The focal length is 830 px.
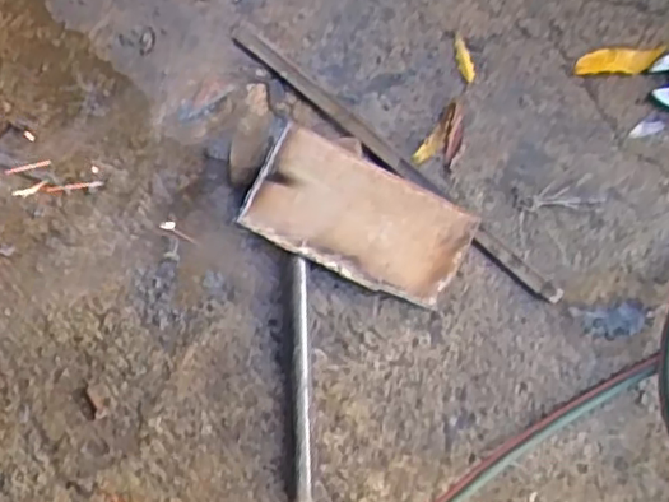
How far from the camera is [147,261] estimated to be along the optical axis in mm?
1010

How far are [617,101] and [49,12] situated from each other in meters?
0.711

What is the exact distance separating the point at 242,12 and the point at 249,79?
0.083 m

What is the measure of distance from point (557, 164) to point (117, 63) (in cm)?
55.8

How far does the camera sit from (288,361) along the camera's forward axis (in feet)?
3.259

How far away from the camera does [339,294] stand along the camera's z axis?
39.89 inches

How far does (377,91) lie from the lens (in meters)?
1.037

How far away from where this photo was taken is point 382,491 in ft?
3.275

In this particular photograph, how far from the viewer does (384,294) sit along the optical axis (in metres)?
1.015

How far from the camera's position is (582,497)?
3.352 feet

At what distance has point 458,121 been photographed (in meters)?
1.039

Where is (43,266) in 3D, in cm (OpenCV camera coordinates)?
(-35.7, 1.9, 99.6)

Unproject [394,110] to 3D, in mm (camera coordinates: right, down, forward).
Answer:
(74, -174, 1035)

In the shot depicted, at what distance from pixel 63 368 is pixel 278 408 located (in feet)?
0.880

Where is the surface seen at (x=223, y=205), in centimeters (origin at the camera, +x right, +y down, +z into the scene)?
(-13.6, -5.6, 101.0)

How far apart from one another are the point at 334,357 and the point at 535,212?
30.5 centimetres

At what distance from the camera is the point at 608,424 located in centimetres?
102.7

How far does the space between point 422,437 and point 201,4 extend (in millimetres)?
600
